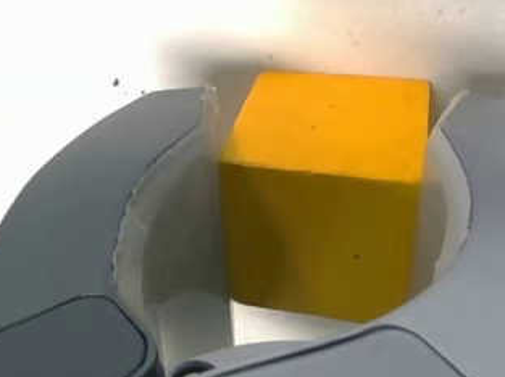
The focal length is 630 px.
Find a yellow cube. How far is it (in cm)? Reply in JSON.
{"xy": [326, 192], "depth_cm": 11.8}
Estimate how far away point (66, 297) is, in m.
0.076
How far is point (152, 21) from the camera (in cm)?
15.5
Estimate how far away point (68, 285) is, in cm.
7.7
